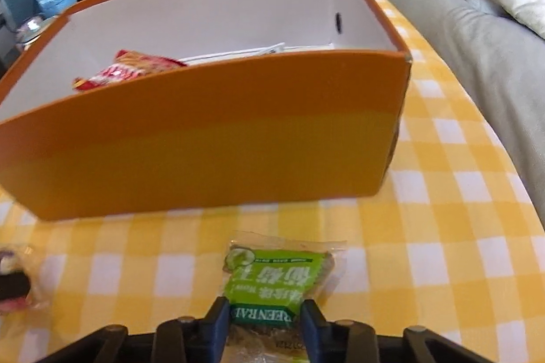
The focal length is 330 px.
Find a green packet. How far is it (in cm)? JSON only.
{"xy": [267, 287], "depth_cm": 14.5}
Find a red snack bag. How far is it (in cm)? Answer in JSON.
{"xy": [130, 64], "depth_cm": 23.7}
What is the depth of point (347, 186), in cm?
21.5
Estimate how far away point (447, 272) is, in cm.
19.2
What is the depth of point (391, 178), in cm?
23.3
